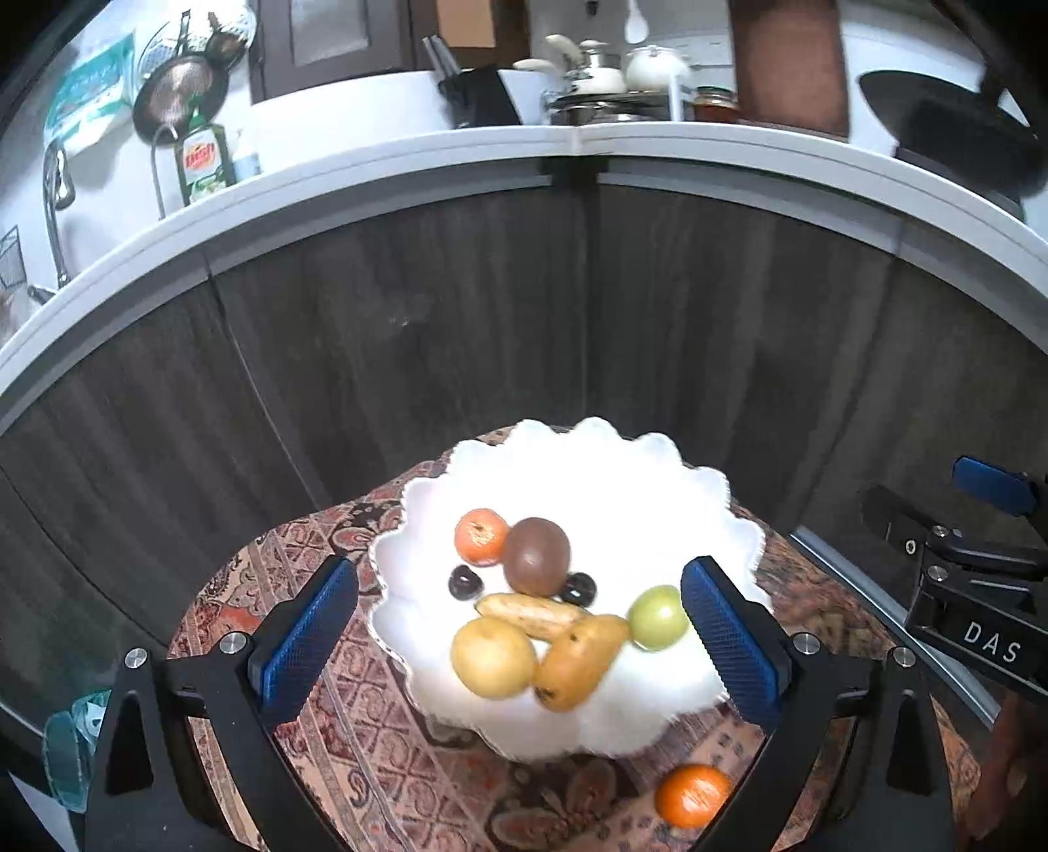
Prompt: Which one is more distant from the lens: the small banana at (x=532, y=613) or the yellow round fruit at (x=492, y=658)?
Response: the small banana

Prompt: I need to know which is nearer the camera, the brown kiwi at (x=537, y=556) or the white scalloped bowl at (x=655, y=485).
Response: the brown kiwi

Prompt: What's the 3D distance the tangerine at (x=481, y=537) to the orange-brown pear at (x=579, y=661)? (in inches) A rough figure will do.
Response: 5 in

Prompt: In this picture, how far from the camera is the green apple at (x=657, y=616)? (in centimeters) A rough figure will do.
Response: 24 cm

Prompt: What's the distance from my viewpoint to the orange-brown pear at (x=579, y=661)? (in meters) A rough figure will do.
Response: 0.22 m

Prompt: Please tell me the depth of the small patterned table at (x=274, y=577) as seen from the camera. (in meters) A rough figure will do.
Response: 0.33 m

